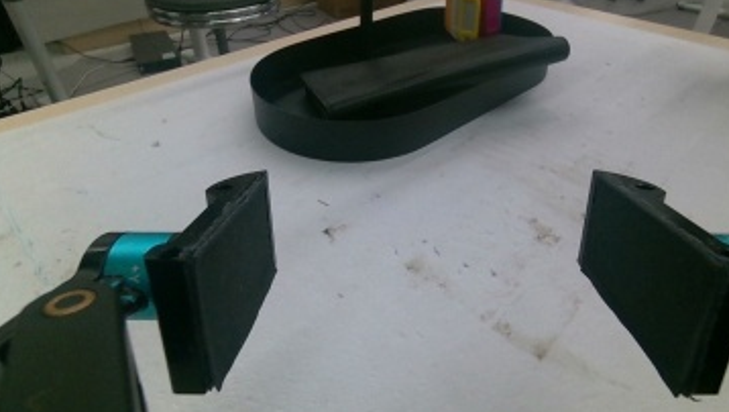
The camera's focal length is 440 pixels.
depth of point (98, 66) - 2018 millimetres.
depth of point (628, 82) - 387 millimetres.
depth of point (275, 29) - 2466 millimetres.
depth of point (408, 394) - 170 millimetres.
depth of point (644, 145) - 304 millimetres.
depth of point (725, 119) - 332 millimetres.
